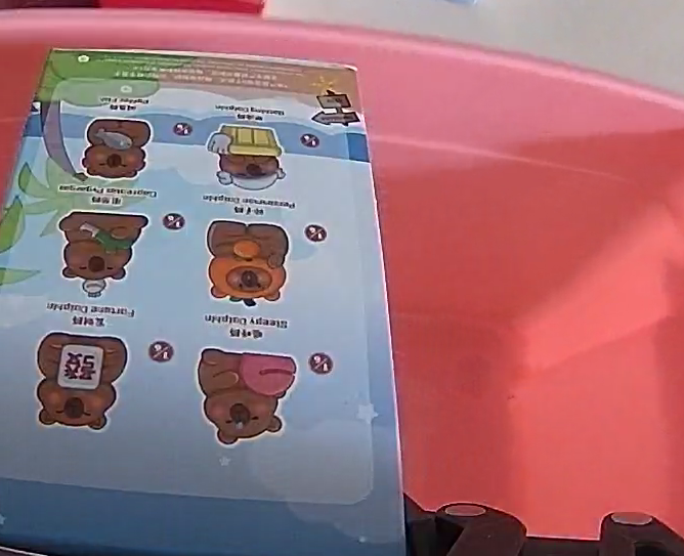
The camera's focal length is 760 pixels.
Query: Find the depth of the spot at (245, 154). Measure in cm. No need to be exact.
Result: 13 centimetres
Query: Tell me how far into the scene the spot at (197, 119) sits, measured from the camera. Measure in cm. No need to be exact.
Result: 14 centimetres
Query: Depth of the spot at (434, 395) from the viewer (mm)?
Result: 313 millimetres
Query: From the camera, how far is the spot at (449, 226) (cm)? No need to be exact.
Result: 25 centimetres
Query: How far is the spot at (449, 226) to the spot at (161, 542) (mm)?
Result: 176 millimetres
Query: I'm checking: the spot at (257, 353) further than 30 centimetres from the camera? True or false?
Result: false
